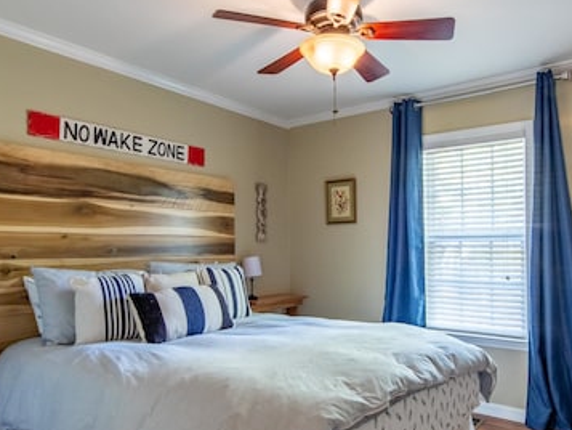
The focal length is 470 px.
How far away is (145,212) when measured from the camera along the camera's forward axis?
11.6 feet

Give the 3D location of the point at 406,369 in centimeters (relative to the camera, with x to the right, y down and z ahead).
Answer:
(51, 65, 191)

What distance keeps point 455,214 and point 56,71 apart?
298 centimetres

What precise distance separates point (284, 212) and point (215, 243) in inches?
39.5

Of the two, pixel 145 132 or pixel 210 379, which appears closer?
pixel 210 379

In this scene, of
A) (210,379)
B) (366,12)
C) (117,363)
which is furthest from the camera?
(366,12)

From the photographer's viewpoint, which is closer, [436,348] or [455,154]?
[436,348]

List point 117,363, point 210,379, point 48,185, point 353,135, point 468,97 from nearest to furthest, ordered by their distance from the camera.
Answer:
point 210,379, point 117,363, point 48,185, point 468,97, point 353,135

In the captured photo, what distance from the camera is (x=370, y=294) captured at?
4106 millimetres

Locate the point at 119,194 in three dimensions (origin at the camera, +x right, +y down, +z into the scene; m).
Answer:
(-1.12, -0.13, 3.39)

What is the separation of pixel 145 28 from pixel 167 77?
790 mm

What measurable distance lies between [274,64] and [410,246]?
1879mm

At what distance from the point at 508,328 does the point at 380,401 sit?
2.16m

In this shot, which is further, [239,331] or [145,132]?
[145,132]

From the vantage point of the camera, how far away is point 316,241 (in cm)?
453

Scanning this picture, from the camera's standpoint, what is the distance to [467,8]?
2507mm

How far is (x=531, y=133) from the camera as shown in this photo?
3.28m

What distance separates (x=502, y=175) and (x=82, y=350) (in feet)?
9.82

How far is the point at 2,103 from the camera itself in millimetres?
2962

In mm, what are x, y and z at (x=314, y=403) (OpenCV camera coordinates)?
(100, 622, 1532)

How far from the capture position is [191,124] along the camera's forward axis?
3950mm

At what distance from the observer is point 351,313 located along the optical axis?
4.22 metres

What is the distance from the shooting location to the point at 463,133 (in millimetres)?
3635
